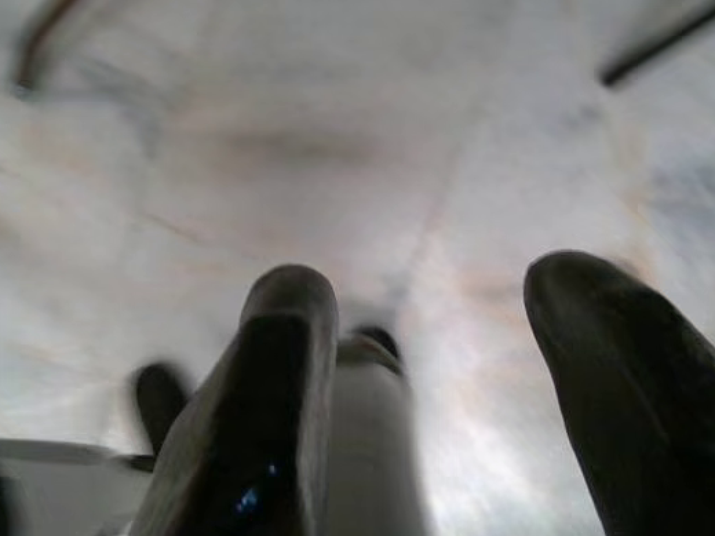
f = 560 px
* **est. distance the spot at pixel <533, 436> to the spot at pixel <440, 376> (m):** 0.12
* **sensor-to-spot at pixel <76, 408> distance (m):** 0.64
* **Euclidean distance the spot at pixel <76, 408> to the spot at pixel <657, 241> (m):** 0.68
